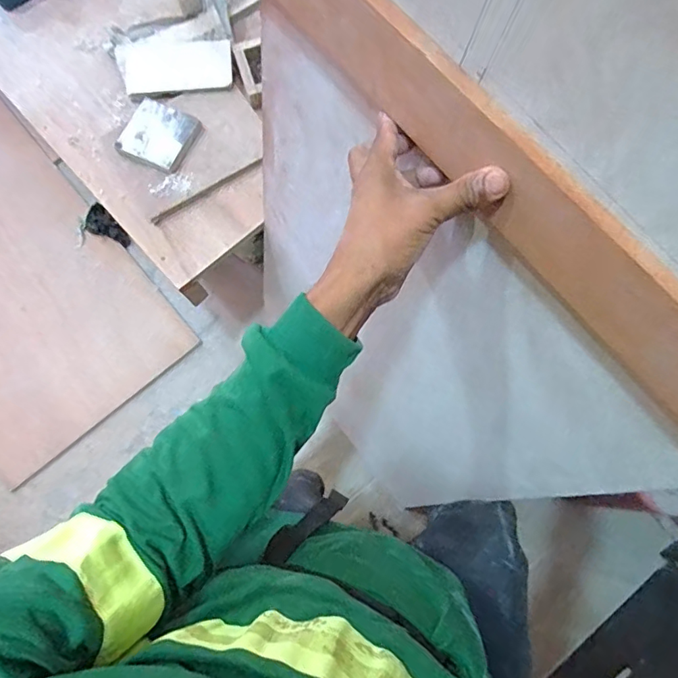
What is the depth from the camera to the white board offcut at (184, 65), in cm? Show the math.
Edge pixels: (123, 71), (231, 62)
Physical size across the view ~ 20.8 cm
Size in the image = sqrt((231 - 123)**2 + (71 - 62)**2) = 108 px
Focal length ~ 500 px
Distance from the camera = focal length * physical size / size in the image = 500 * 20.8 / 108 = 96.3 cm
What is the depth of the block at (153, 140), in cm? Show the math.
Edge pixels: (128, 121), (190, 149)
Physical size across the view ~ 12.0 cm
Size in the image = sqrt((190 - 128)**2 + (149 - 121)**2) = 68 px
Distance from the camera = focal length * physical size / size in the image = 500 * 12.0 / 68 = 88.2 cm
